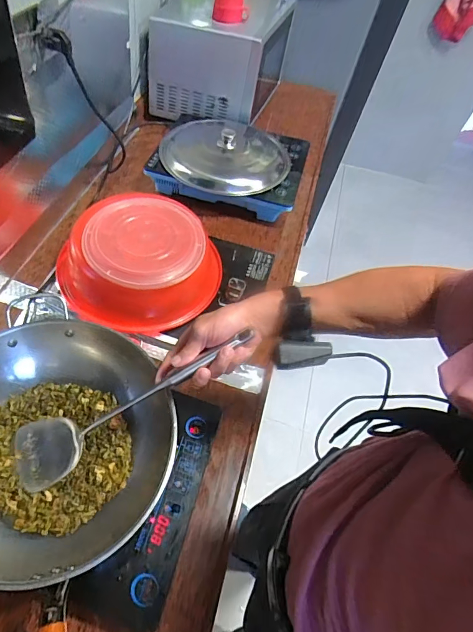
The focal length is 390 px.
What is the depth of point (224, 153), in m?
1.00
